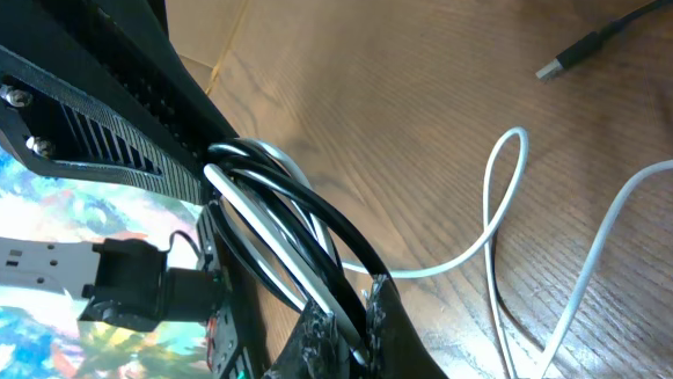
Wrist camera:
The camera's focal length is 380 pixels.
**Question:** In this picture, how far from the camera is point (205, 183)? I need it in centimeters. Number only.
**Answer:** 10.7

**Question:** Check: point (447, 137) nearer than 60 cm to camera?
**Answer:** Yes

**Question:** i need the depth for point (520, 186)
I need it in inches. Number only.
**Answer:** 8.4

